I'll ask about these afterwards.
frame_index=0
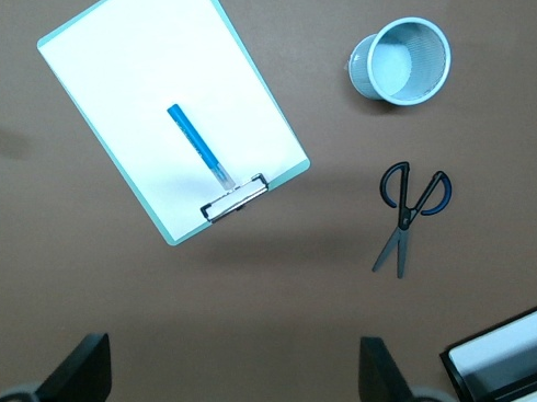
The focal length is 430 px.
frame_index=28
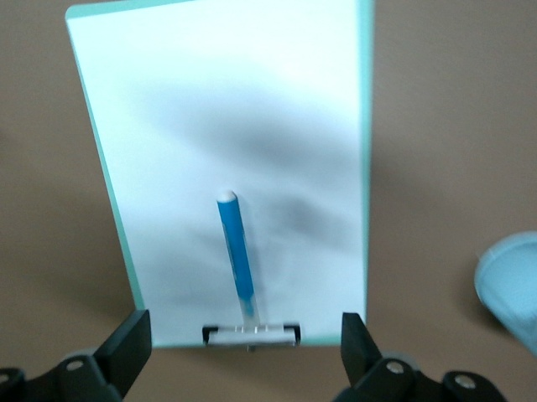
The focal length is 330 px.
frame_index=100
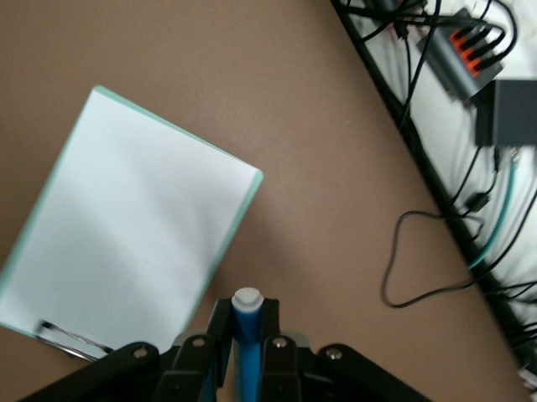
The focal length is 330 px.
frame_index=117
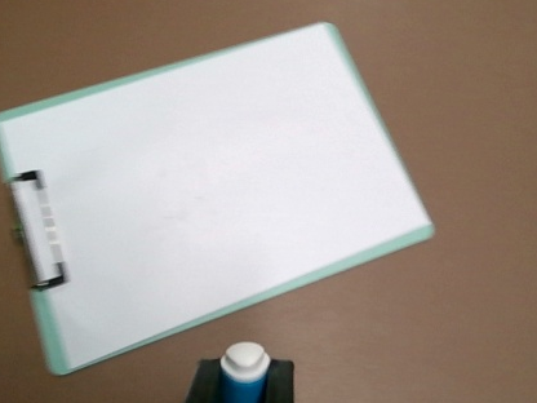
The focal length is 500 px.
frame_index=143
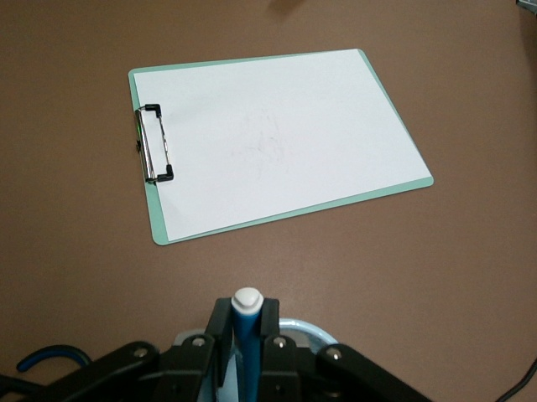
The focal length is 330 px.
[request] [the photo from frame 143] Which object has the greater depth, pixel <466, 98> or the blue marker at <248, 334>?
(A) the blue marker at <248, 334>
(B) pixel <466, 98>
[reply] (B) pixel <466, 98>
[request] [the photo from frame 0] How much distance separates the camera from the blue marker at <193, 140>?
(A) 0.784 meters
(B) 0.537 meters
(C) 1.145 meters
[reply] (B) 0.537 meters
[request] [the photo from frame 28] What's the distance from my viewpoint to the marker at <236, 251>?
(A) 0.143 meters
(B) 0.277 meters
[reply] (B) 0.277 meters
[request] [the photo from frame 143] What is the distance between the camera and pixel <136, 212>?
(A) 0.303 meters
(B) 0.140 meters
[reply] (A) 0.303 meters
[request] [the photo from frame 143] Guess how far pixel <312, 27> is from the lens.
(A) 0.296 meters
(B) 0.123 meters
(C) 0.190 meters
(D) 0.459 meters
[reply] (D) 0.459 meters
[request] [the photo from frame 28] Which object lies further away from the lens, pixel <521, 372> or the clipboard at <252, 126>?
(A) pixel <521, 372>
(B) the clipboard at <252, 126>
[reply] (A) pixel <521, 372>
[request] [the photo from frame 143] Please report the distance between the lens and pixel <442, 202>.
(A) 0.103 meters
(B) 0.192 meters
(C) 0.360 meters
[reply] (C) 0.360 meters
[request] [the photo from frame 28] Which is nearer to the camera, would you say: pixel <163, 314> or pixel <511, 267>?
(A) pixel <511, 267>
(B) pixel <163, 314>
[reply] (A) pixel <511, 267>
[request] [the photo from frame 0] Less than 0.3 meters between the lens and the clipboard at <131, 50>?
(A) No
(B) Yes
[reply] (A) No
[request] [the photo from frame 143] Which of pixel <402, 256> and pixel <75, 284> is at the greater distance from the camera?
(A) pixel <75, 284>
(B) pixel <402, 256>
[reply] (B) pixel <402, 256>
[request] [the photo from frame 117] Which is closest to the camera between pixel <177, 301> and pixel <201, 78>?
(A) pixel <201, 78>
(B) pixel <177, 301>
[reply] (B) pixel <177, 301>
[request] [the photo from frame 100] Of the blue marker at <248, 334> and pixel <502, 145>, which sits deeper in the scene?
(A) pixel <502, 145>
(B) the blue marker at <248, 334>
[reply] (A) pixel <502, 145>
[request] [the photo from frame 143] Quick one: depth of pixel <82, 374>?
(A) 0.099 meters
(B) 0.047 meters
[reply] (A) 0.099 meters
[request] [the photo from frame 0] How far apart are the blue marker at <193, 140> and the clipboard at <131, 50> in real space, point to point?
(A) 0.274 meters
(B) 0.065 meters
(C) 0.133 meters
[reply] (C) 0.133 meters
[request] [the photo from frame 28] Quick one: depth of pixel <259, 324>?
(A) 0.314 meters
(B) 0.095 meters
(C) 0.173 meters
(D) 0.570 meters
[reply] (A) 0.314 meters
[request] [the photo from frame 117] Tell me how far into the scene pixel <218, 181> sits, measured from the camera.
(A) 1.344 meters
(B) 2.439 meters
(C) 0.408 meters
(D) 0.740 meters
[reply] (C) 0.408 meters
